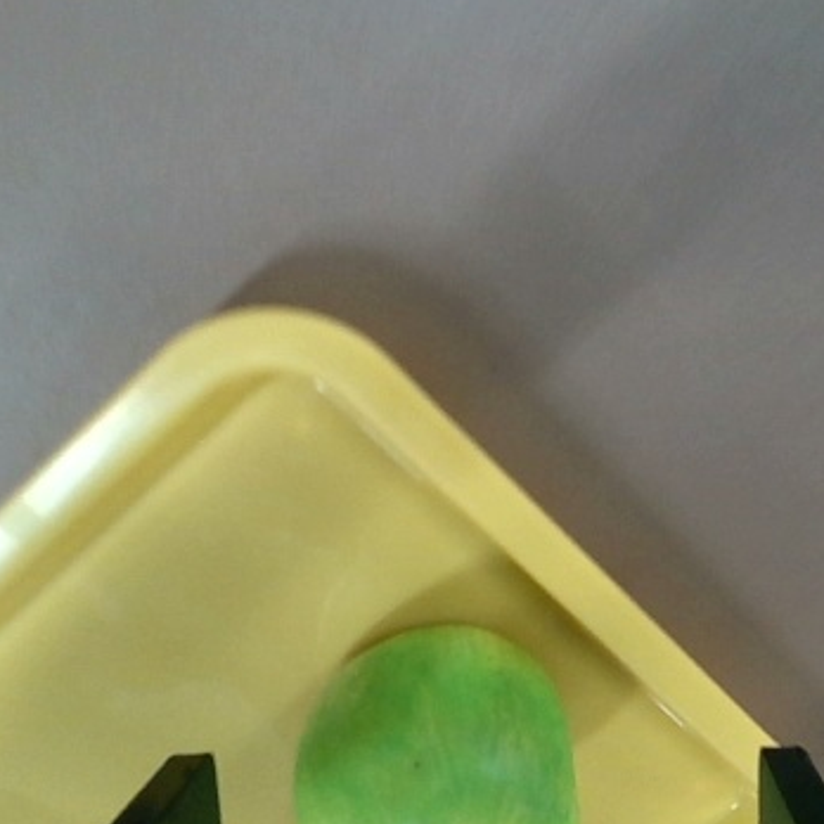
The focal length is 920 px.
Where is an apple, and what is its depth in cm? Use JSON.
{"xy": [436, 768], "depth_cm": 22.1}
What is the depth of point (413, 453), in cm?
22.6
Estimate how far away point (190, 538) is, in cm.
25.4
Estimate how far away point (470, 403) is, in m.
0.255
